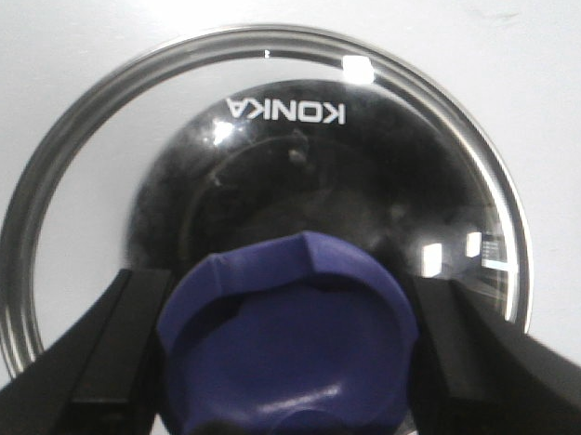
Estimate how far the spot at x=390, y=130 lies from the spot at x=173, y=286 in the physical scene. Report lengths in mm. -> 132 millimeters
What's the camera's distance to the spot at x=551, y=129 (mm)? -> 295 millimeters
What's the range from the camera to the spot at x=104, y=86 (mm)? -> 217 millimeters
What's the distance to the spot at x=390, y=130 from the camera position (mm)? -> 202 millimeters
How far off is the spot at x=173, y=286 from whoever took this picture (mm)? -> 105 millimeters
distance from camera to the spot at x=123, y=167 (mm)? -> 287 millimeters
